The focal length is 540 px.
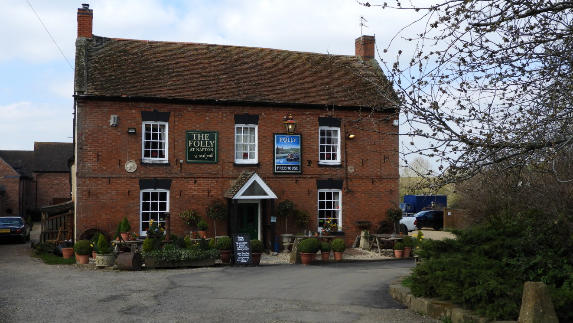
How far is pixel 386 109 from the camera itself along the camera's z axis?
2206cm

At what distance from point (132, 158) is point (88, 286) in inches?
286

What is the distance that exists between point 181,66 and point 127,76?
2.33 meters

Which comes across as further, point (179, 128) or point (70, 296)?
point (179, 128)

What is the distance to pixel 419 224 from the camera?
37117mm

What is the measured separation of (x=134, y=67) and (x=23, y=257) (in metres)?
8.24

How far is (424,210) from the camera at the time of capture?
1628 inches

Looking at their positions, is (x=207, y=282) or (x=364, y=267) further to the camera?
(x=364, y=267)

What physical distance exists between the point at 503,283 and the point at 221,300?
5.48 metres

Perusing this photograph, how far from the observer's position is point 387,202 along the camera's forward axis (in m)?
22.5

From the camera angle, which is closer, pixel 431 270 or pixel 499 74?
pixel 499 74

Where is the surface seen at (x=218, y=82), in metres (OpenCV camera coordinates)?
(-2.69, -3.11, 21.31)

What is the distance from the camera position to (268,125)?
21081mm

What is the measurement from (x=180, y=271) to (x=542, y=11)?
12.0m

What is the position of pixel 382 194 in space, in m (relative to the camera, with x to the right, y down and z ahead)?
(3.96, 1.36, 22.40)

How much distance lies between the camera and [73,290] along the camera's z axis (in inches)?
494

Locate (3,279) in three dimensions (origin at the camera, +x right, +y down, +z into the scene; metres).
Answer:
(-7.50, 3.12, 14.43)

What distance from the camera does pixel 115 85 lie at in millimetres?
19781

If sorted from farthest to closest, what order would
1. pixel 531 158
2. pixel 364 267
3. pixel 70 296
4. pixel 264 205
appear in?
pixel 264 205, pixel 364 267, pixel 70 296, pixel 531 158

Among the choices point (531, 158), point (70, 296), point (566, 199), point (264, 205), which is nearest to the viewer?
point (531, 158)

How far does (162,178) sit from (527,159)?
14.6 m

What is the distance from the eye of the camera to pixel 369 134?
22.2 m

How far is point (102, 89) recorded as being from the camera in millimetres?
19397
